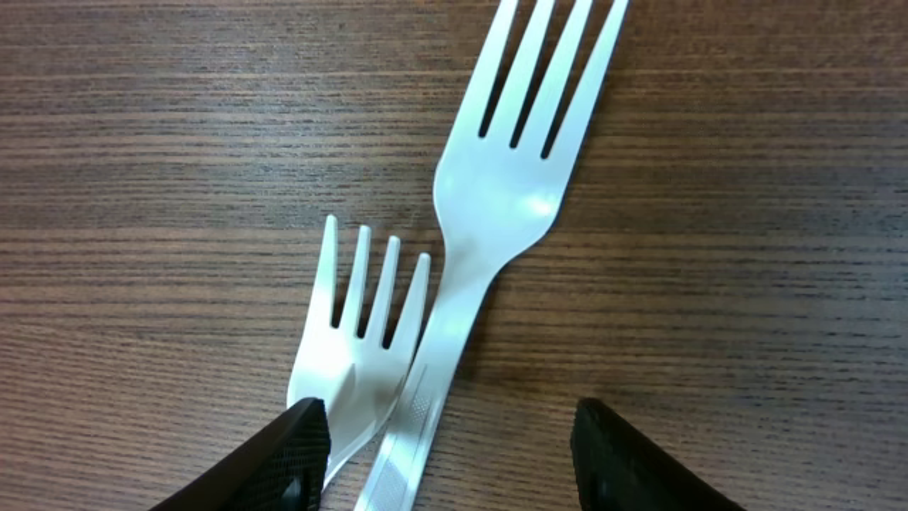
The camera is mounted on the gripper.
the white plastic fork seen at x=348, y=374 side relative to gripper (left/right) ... Left.
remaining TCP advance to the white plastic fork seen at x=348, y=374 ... 0.7 in.
